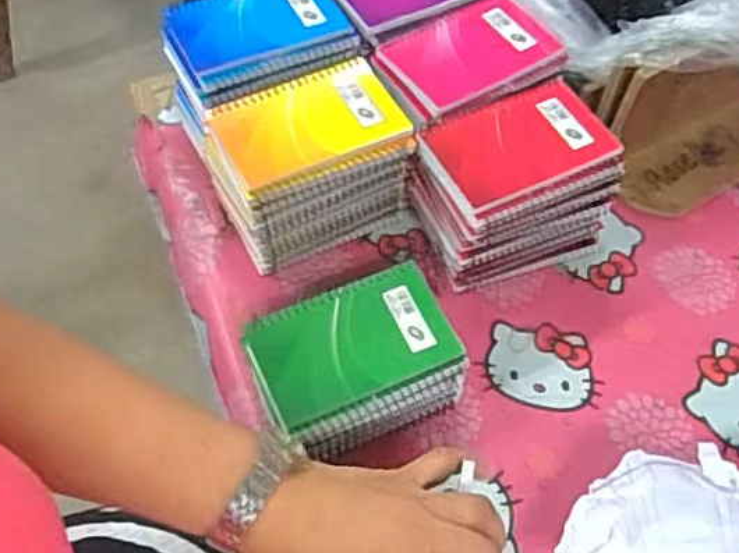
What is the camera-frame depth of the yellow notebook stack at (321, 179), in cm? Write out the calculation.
Edge pixels: (221, 201), (411, 121)
Actual size across the line of sight ~ 16.4 cm
Apparent size = sqrt((411 - 221)**2 + (201 - 121)**2) = 206 px
Focal length ~ 780 px
Distance = focal length * actual size / apparent size = 780 * 16.4 / 206 = 62.1 cm
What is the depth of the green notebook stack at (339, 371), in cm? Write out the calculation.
Edge pixels: (262, 403), (452, 327)
Actual size across the line of sight ~ 14.7 cm
Apparent size = sqrt((452 - 262)**2 + (403 - 327)**2) = 205 px
Distance = focal length * actual size / apparent size = 780 * 14.7 / 205 = 55.9 cm
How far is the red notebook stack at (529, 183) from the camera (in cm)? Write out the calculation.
Edge pixels: (419, 220), (621, 144)
Actual size across the line of sight ~ 17.4 cm
Apparent size = sqrt((621 - 419)**2 + (220 - 144)**2) = 216 px
Distance = focal length * actual size / apparent size = 780 * 17.4 / 216 = 62.8 cm
